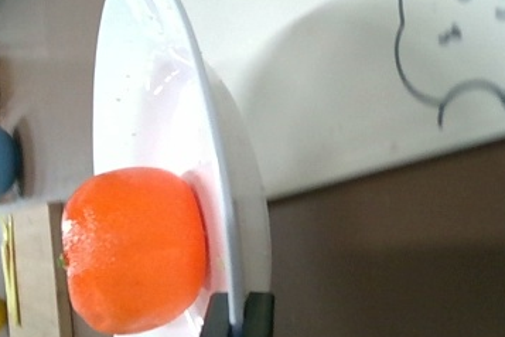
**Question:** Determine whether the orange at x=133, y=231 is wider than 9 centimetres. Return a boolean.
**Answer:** false

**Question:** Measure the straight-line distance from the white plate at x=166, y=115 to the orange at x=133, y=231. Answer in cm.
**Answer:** The estimated distance from the orange at x=133, y=231 to the white plate at x=166, y=115 is 6.6 centimetres.

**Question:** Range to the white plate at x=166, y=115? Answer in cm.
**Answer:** From where the picture was taken, the white plate at x=166, y=115 is about 26.8 centimetres away.

